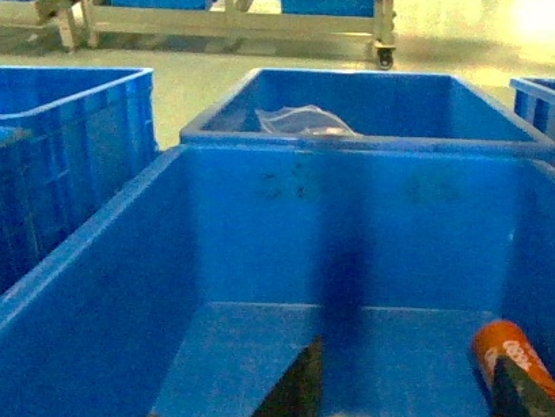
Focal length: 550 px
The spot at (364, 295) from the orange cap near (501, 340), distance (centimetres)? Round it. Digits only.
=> 15
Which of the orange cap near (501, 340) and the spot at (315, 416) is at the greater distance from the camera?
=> orange cap near (501, 340)
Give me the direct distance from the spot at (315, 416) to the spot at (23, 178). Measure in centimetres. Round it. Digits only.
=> 51
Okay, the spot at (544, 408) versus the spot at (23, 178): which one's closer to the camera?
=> spot at (544, 408)
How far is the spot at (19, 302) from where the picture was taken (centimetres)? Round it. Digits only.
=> 24
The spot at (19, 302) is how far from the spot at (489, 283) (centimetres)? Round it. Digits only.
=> 40
